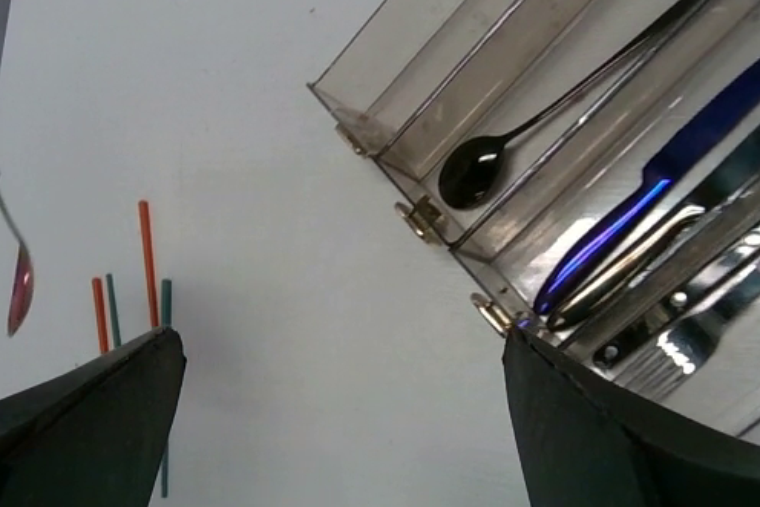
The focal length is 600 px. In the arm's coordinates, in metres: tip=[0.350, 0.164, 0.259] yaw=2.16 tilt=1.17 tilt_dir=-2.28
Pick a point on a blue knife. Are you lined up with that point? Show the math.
Blue knife: at (737, 100)
Going straight down, the gripper lands at: (576, 376)
Error right in the picture ~ 0.098 m
Error up in the picture ~ 0.148 m
Picture right, in the arm's axes = (cos(yaw), sin(yaw)) = (cos(2.16), sin(2.16)) = (-0.556, 0.831)
Picture up, in the arm's axes = (-sin(yaw), cos(yaw)) = (-0.831, -0.556)
Move = error right * picture right + error up * picture up = 0.098 * (-0.556, 0.831) + 0.148 * (-0.831, -0.556) = (-0.177, -0.001) m
New position = tip + move = (0.350, 0.164) + (-0.177, -0.001) = (0.173, 0.163) m
Length of the move = sqrt((-0.177)**2 + (-0.001)**2) = 0.177 m
Lined up (within 0.02 m)? 0.177 >= 0.02, so no
